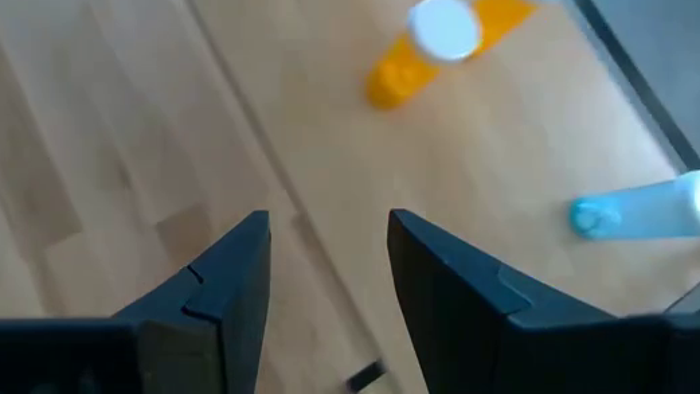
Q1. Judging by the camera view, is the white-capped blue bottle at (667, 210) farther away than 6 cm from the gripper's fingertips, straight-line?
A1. Yes.

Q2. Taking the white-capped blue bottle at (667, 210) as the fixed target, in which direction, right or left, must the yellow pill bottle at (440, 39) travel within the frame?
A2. right

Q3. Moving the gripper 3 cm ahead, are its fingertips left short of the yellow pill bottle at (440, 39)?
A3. Yes.

